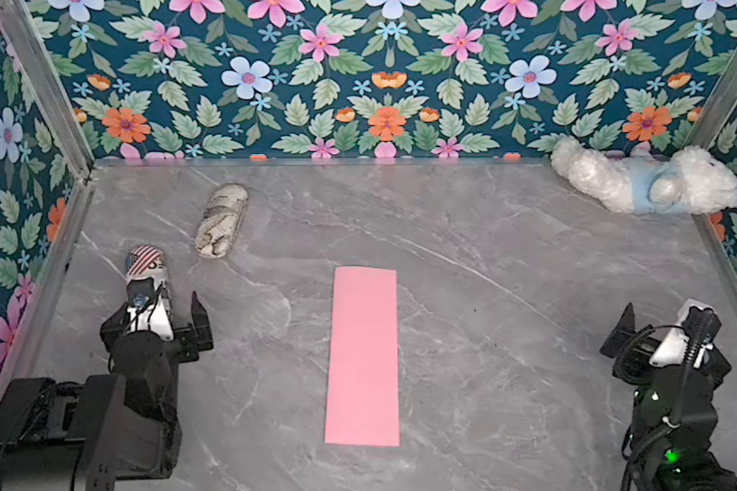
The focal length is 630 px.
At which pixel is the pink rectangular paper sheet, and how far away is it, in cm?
(362, 402), 92.1 cm
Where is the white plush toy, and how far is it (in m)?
(687, 180), 1.073 m
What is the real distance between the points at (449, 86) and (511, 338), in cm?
45.5
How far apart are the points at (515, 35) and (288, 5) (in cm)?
38.0
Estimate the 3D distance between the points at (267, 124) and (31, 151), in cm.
41.4
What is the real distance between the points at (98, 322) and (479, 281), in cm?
62.3
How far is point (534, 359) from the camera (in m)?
0.973
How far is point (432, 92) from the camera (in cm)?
113.9
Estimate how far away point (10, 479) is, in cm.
46.4
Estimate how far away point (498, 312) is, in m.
1.024
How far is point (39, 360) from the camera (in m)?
0.979
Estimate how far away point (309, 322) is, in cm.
100.9
